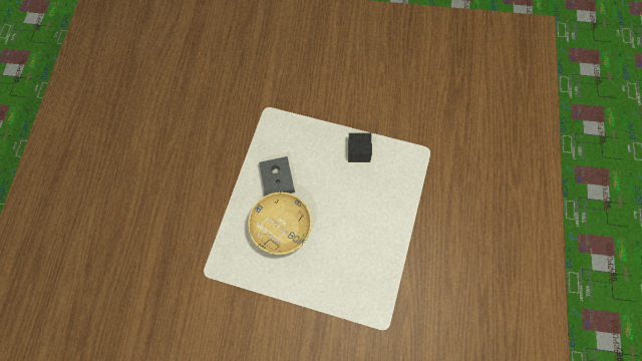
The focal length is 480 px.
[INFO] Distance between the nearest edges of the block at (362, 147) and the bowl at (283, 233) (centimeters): 11.6
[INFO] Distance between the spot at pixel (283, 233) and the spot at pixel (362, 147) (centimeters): 20.3
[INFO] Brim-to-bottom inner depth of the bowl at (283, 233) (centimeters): 3.4
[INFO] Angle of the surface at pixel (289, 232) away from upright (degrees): 90
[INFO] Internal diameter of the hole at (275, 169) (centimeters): 1.6
